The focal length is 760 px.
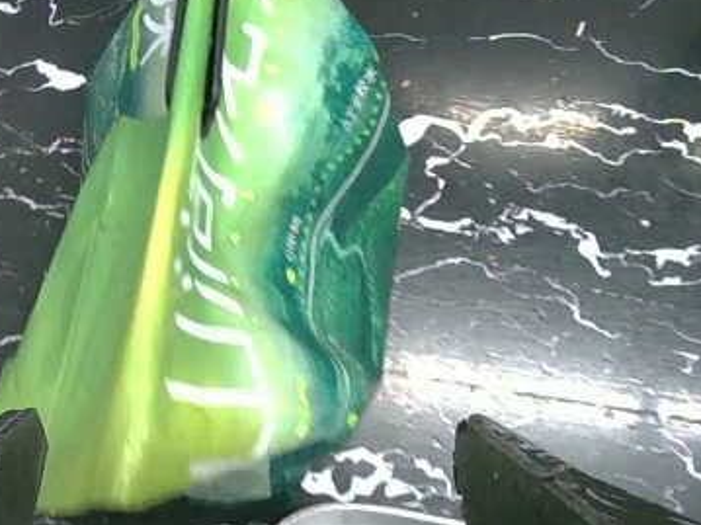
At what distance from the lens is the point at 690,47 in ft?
1.369

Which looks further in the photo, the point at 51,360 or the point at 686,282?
the point at 686,282

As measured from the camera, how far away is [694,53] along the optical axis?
0.416 m

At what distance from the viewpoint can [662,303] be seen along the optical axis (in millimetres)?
386

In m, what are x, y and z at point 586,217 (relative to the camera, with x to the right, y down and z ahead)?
(0.114, -0.021, 0.393)

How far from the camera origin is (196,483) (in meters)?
0.170

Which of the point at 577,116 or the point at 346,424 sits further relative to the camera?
the point at 577,116

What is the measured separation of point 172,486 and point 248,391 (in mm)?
38

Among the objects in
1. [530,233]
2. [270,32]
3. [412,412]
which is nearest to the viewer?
[270,32]

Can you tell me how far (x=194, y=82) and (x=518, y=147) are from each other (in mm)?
243

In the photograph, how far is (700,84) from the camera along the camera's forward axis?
1.354ft

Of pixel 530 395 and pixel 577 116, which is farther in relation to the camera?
pixel 577 116

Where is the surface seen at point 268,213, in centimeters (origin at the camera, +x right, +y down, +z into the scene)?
(-2.6, -1.5, 23.6)

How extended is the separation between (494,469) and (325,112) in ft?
0.516

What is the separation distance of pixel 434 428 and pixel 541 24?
0.214 m

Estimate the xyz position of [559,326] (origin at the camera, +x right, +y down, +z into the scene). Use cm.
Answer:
(9.9, 3.2, 38.0)

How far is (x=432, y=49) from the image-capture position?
40.9cm

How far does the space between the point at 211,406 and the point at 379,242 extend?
0.494ft

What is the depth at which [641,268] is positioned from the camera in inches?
15.33

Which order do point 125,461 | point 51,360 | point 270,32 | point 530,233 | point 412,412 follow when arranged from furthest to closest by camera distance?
point 530,233, point 412,412, point 270,32, point 51,360, point 125,461

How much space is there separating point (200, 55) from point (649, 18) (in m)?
0.303

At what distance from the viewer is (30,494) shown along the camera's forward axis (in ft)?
0.418

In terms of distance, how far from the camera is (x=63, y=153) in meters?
0.386
